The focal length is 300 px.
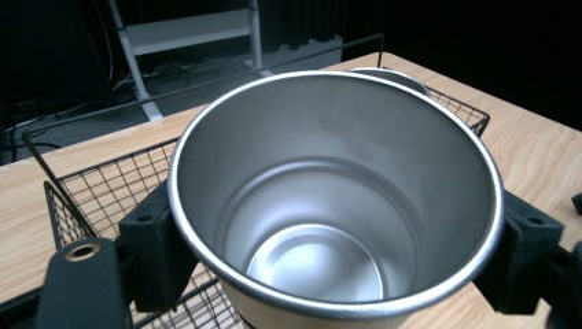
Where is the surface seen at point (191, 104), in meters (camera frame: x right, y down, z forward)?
(-0.557, -0.335, 1.662)

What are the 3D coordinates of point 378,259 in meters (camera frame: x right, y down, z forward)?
(0.033, 0.036, 0.113)

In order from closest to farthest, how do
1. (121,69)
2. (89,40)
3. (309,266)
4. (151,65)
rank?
(309,266)
(89,40)
(121,69)
(151,65)

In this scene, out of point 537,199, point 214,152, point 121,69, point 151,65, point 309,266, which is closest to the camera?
point 214,152

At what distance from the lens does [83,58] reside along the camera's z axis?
1270mm

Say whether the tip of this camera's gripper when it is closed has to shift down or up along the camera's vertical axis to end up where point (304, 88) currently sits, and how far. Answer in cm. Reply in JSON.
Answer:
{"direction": "up", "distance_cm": 3.2}

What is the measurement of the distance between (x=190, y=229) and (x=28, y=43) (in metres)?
1.70

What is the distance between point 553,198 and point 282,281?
36.0 centimetres

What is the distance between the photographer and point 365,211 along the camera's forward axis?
0.12m

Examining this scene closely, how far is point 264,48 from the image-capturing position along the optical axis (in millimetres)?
2223

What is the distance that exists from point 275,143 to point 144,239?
54 mm

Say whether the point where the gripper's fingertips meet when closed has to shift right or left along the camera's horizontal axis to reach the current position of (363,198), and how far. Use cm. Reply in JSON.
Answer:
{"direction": "right", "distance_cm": 1.9}

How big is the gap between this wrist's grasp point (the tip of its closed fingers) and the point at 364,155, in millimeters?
21

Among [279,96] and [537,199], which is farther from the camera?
[537,199]

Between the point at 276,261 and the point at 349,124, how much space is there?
5.9 centimetres

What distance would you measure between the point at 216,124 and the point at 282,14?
7.603 feet

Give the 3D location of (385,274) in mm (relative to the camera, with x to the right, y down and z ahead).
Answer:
(34, 40, 107)

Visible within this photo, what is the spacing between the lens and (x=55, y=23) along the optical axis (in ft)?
3.87

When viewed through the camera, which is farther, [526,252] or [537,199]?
[537,199]

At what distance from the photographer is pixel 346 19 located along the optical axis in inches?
53.65

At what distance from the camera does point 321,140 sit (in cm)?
11.1

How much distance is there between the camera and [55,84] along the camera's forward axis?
4.533 ft

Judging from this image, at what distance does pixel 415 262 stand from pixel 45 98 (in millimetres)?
1870

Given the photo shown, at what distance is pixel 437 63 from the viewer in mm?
1053

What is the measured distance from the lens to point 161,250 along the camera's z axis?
67mm

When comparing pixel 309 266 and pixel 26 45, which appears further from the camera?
pixel 26 45

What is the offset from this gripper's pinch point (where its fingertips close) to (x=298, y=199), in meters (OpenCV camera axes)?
(-0.007, 0.007, 0.010)
